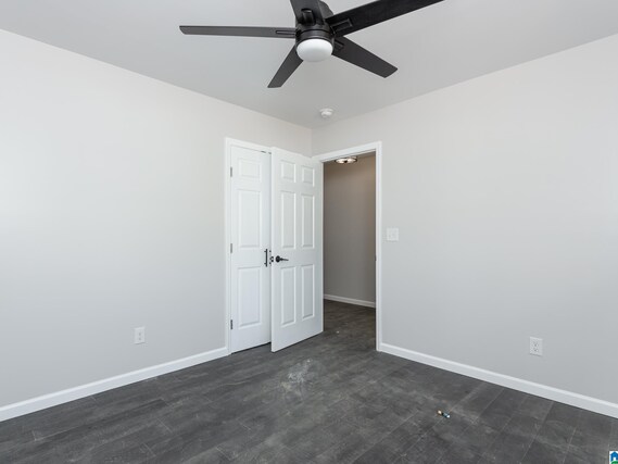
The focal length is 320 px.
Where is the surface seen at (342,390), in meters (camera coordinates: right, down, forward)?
(0.26, 1.27, 2.59)

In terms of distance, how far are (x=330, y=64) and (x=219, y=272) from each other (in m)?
2.18

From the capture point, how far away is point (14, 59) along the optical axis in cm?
215

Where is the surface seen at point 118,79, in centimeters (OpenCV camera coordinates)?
(-159, -127, 262)

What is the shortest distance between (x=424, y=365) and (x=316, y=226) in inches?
75.6

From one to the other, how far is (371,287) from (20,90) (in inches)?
193

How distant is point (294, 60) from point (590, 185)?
2299 millimetres

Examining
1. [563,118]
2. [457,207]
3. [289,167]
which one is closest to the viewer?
[563,118]

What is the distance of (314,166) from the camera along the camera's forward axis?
13.2 feet

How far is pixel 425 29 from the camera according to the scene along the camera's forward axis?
86.0 inches

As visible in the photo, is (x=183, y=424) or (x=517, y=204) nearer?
(x=183, y=424)

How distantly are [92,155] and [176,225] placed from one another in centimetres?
87

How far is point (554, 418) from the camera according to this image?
2.26 m

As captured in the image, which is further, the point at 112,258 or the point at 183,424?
the point at 112,258

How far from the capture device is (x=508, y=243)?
277cm

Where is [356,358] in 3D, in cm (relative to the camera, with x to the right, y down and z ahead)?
(48, 128, 328)

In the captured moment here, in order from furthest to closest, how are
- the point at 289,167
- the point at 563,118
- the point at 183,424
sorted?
the point at 289,167 → the point at 563,118 → the point at 183,424

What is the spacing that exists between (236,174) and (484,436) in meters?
2.98

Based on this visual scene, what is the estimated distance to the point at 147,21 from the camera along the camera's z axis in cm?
205

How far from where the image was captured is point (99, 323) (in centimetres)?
250

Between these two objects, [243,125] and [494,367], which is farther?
[243,125]

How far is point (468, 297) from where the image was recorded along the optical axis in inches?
117

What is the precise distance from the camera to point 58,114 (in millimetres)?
2327
